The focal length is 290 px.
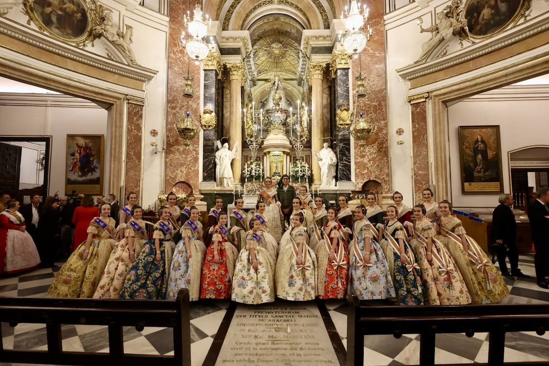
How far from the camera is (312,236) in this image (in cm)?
487

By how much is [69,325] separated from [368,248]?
392 cm

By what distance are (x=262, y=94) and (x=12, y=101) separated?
14.0m

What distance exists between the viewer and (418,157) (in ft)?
29.5

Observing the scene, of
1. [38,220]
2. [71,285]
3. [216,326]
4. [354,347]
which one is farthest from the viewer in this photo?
[38,220]

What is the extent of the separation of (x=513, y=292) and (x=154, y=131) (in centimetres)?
992

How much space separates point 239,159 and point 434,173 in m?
7.06

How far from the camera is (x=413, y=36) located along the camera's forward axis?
9.22 meters

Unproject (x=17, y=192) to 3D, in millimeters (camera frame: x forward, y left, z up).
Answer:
(11080, 9936, -355)

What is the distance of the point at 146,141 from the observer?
31.1 ft

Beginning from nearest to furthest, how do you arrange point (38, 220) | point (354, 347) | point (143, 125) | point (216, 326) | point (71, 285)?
1. point (354, 347)
2. point (216, 326)
3. point (71, 285)
4. point (38, 220)
5. point (143, 125)

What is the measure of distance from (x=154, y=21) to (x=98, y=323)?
10.6m

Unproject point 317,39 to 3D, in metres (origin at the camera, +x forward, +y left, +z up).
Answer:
(11.95, -1.78, 5.98)

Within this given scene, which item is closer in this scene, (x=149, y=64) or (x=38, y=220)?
(x=38, y=220)

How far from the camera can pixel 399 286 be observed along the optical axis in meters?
3.90

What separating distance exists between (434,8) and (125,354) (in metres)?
11.1

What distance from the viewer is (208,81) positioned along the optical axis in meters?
10.8

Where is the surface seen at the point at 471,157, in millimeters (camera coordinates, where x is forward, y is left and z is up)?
(9988, -6815, 886)

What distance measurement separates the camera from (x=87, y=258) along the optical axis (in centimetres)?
424

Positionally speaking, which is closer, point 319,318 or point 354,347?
point 354,347

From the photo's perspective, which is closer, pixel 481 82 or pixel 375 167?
pixel 481 82

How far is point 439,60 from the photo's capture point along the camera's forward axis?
329 inches

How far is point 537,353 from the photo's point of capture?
2852 mm
